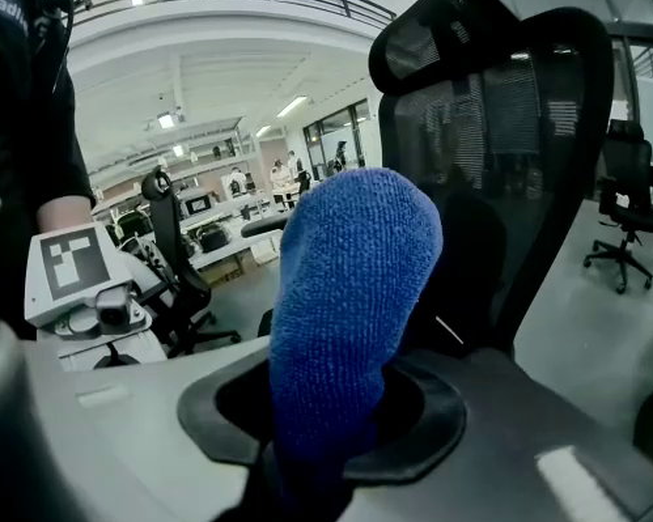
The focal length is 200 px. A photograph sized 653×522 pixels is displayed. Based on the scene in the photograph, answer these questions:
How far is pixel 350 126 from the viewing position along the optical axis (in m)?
4.522

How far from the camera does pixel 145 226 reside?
4.586ft

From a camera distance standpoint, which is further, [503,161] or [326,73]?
[326,73]

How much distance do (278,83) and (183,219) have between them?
2964 millimetres

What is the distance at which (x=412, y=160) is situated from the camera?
37.5cm

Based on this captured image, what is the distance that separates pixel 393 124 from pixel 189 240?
2105 mm

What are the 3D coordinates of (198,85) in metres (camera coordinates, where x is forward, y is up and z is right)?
(1.849, 2.412, -1.829)

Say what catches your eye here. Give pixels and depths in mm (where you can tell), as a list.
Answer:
- blue cloth (351, 292)
- office chair (496, 147): 193 mm

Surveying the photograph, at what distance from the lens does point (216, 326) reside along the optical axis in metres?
1.314

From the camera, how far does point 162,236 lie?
0.903m

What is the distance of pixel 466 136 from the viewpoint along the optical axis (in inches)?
9.24

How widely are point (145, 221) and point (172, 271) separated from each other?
98.1 cm

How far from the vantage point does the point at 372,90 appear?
10.341 ft

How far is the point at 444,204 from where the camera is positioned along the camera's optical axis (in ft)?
1.028

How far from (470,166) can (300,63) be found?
11.344ft

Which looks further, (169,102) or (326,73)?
(326,73)

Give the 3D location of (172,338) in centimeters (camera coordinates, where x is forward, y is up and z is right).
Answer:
(103.1, -50.6, -95.5)

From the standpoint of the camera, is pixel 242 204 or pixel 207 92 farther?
pixel 207 92
